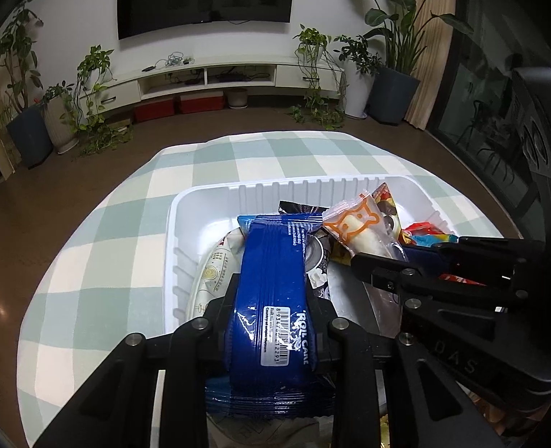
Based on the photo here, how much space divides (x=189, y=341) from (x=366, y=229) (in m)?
0.119

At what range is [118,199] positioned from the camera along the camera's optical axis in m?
0.201

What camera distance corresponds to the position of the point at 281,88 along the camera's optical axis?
159.5cm

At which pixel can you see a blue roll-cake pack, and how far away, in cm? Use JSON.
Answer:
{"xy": [272, 278], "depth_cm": 9.7}

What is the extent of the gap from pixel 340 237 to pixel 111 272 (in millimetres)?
180

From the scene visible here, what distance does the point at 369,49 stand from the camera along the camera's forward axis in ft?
4.515

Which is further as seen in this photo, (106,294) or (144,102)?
(144,102)

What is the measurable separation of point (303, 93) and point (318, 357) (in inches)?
76.98

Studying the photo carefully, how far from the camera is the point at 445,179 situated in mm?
1282

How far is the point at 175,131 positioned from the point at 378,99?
167.3 cm

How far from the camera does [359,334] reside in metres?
0.068

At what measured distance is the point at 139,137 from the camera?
1221 millimetres

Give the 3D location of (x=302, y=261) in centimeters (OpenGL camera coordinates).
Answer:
(1.3, -1.8, -10.5)

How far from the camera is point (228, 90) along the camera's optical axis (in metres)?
1.439

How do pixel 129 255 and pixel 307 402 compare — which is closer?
pixel 307 402

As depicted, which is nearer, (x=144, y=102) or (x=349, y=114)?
(x=144, y=102)

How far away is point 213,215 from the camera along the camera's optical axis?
193 millimetres

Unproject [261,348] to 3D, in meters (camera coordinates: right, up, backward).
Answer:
(-0.005, -0.046, -0.074)
